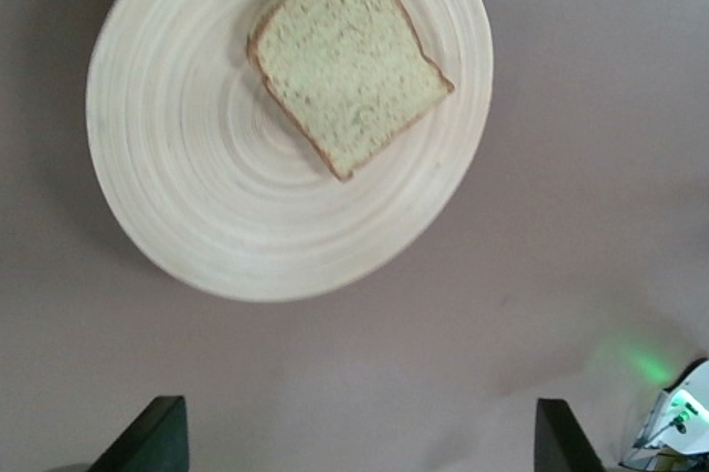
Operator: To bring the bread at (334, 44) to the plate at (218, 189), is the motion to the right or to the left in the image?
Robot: left
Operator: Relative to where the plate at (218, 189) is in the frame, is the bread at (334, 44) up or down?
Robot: up
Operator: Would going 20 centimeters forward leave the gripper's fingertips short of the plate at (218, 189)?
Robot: yep
